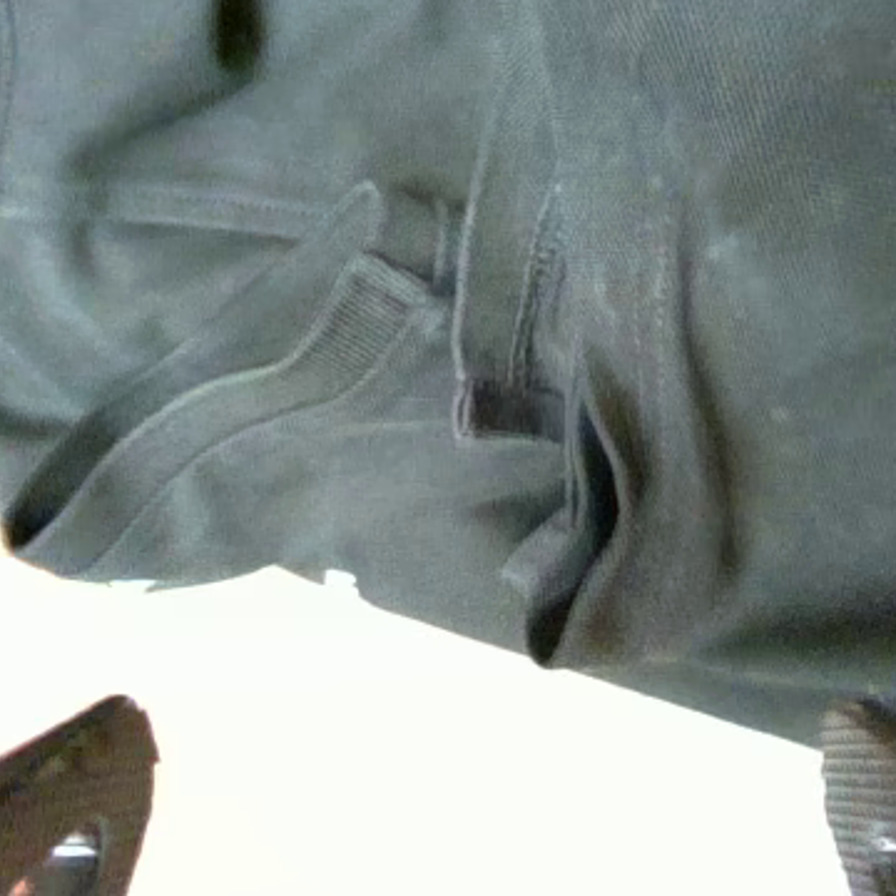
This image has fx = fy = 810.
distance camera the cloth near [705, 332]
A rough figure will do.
roughly 6 inches
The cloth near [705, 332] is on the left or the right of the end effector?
right
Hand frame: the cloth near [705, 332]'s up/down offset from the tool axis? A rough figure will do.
up by 1 inch
